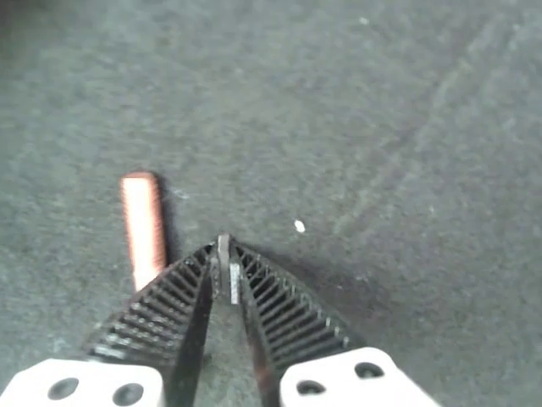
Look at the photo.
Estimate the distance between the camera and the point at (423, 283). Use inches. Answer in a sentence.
That's 5.7 inches.

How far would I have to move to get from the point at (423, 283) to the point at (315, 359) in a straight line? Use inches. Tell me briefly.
3.1 inches

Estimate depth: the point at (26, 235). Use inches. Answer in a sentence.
It's roughly 5.6 inches from the lens.

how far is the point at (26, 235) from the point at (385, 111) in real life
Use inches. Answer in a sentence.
I get 5.3 inches.

